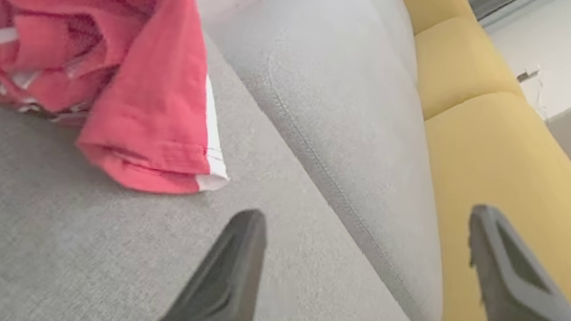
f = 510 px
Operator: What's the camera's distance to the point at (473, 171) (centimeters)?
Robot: 126.5 cm
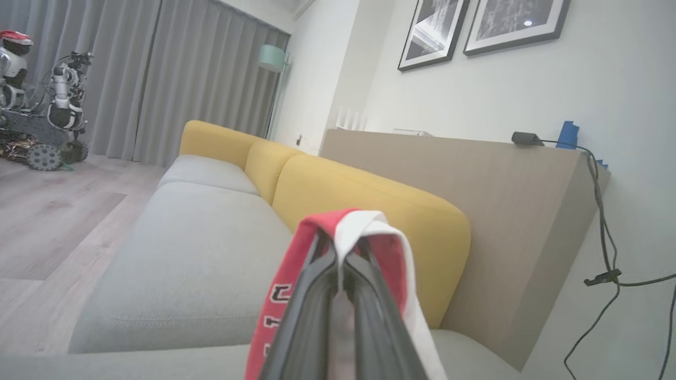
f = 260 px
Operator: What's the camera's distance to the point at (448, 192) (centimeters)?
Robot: 90.5 cm
